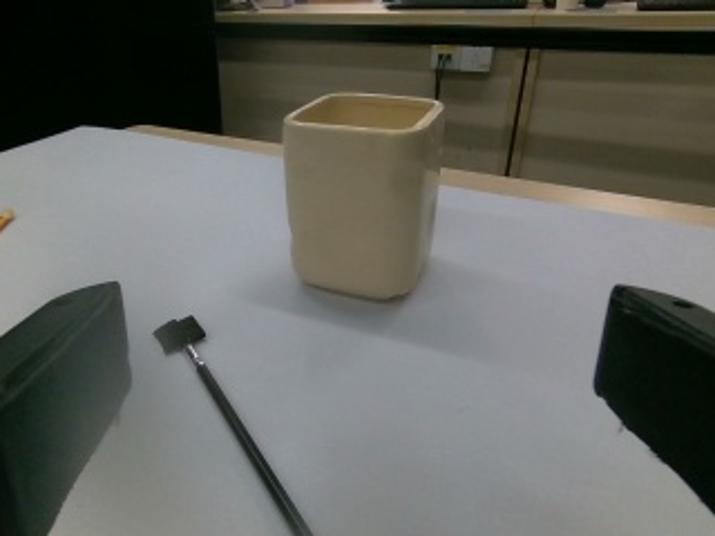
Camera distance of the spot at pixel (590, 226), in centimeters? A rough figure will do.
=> 40cm.
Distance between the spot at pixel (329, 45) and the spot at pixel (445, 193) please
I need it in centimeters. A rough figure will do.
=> 129cm.
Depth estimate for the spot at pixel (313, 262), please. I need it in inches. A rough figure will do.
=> 12in.
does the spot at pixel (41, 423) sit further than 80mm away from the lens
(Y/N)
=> N.
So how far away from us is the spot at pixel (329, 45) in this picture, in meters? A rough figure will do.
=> 1.56m.
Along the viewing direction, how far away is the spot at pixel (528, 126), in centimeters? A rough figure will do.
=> 147cm.
